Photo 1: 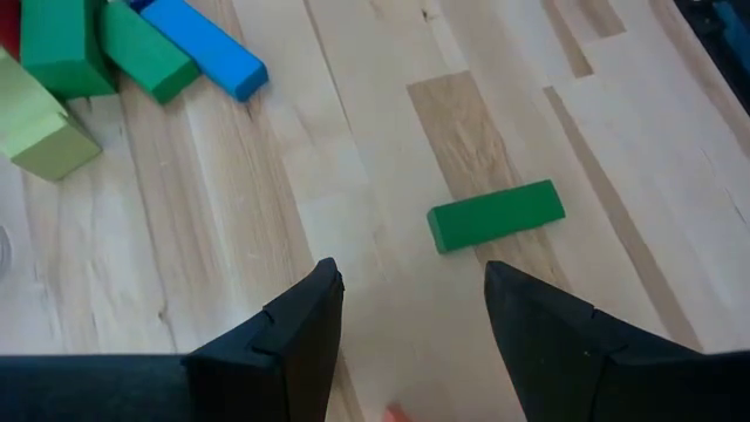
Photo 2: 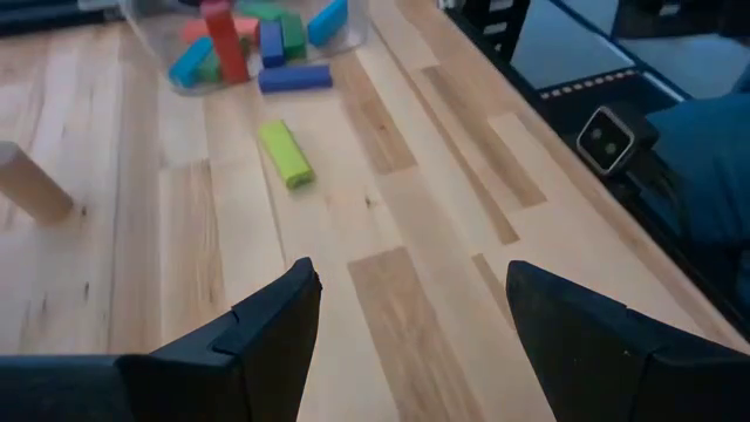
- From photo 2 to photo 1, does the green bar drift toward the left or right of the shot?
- Right
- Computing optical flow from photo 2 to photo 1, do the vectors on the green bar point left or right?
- Right
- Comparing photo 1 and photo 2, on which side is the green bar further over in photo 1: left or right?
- Right
